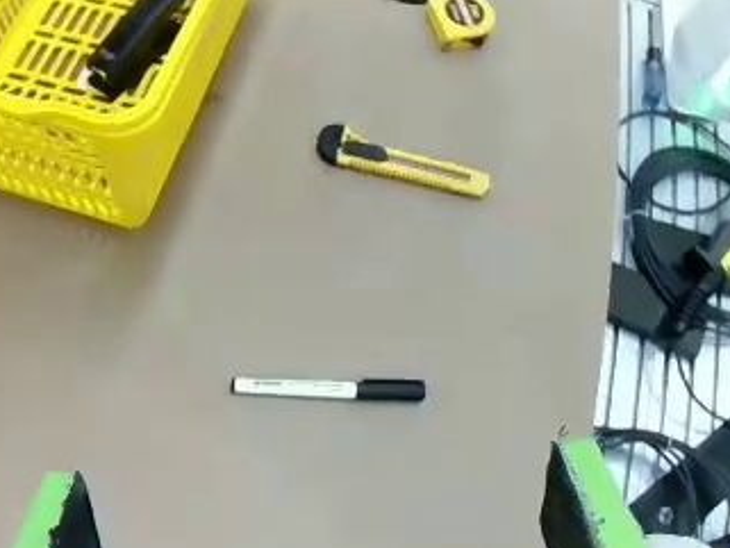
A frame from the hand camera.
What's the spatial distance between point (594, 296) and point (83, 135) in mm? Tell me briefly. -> Looks like 414 millimeters.
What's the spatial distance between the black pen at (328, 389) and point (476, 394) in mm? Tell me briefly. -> Looks like 110 millimeters.
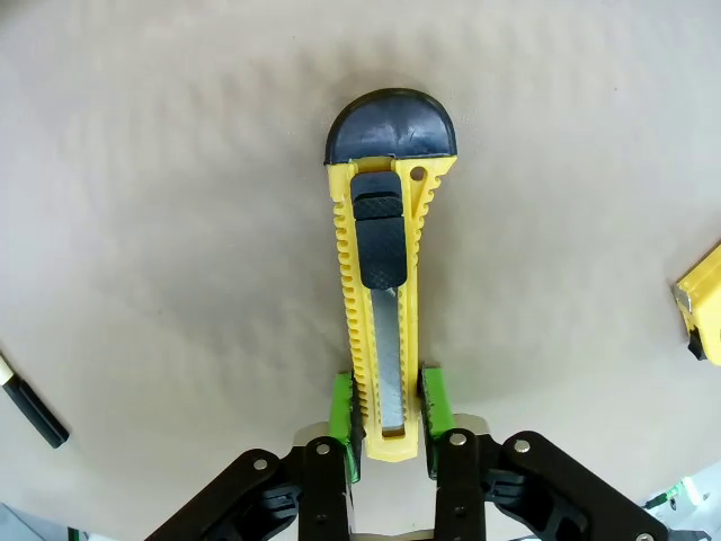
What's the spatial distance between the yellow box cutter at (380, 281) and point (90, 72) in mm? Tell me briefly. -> Looks like 125 millimeters.
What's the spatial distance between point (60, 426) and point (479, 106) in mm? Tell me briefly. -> Looks like 265 millimeters.
